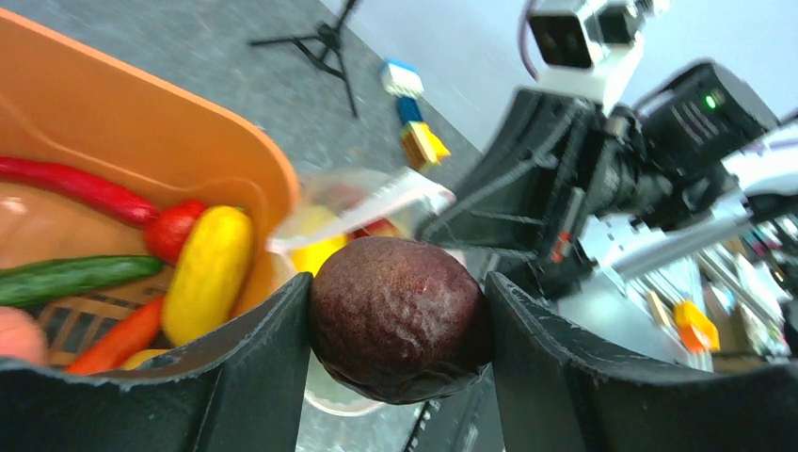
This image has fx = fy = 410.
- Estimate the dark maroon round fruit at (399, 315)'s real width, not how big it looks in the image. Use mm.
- approx. 43 millimeters
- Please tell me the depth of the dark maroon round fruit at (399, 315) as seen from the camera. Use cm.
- approx. 11.1 centimeters
